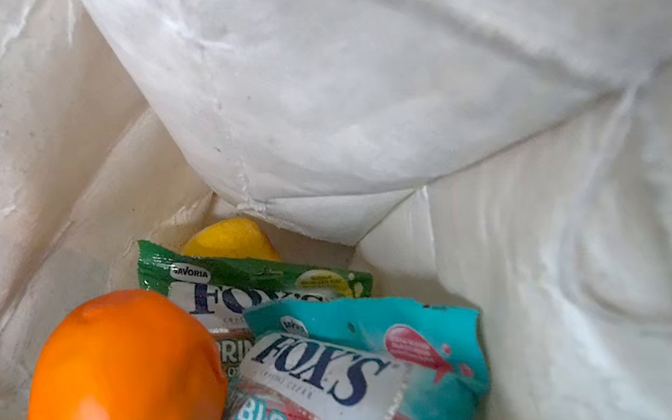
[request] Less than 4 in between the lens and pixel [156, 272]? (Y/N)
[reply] N
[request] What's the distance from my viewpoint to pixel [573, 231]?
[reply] 85 mm
